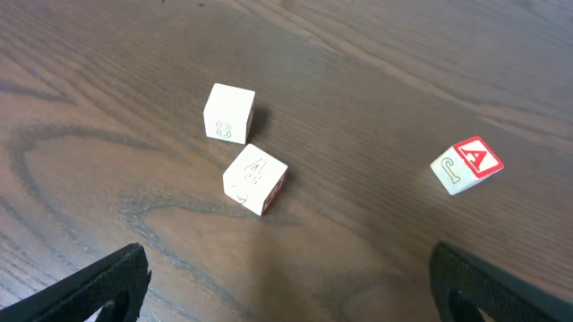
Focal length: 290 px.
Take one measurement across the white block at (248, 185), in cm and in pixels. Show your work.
Physical span ≈ 3.8 cm
Edge pixels: (237, 202), (269, 155)
Apparent span = √((269 − 237)² + (202 − 155)²) = 57 px
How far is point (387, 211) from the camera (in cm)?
21.1
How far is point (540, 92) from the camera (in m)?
0.306
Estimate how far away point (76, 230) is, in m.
0.175
